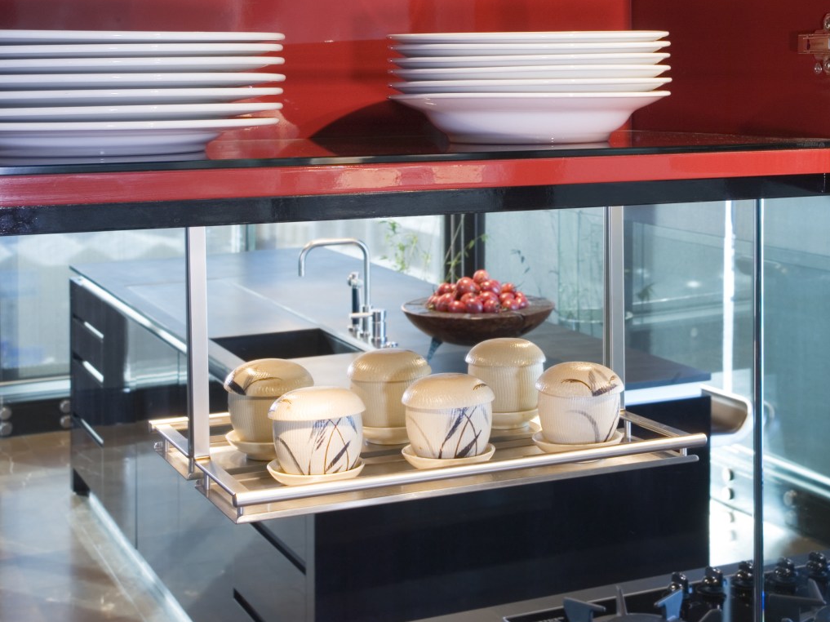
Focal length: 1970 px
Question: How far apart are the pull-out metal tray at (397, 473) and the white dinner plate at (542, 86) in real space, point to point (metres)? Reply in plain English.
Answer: roughly 0.44 m

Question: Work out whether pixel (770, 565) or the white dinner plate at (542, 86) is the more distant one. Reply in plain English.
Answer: Pixel (770, 565) is farther.

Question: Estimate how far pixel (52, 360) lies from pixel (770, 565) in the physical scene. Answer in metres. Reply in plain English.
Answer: 1.05 m or so.

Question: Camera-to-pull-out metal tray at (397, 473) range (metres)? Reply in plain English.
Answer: The pull-out metal tray at (397, 473) sits about 1.99 m away.

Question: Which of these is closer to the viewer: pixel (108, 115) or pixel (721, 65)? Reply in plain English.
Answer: Going with pixel (108, 115).

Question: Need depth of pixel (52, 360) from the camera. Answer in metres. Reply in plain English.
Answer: I'd say 2.75 m.

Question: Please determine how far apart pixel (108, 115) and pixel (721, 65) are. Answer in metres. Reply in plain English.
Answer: Straight line: 0.81 m.

